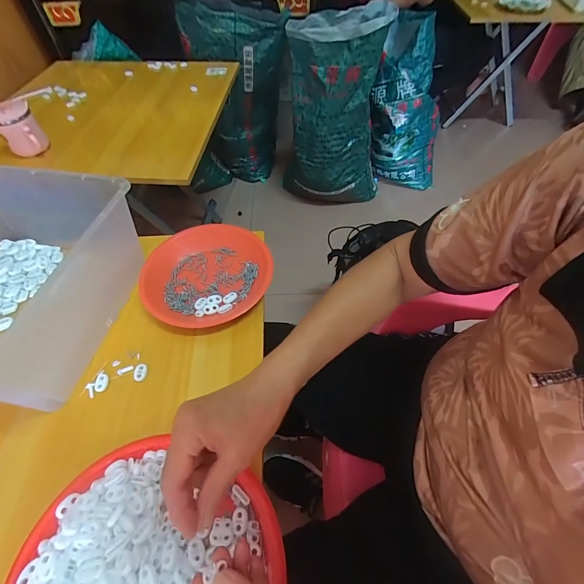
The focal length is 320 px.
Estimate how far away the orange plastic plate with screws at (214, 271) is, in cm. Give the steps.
Edges: (138, 278), (272, 278)
Real span ≈ 20.3 cm
Span in the image = 272 − 138 = 134 px
Depth = focal length × real span ÷ span in the image = 320 × 20.3 ÷ 134 = 48.5 cm
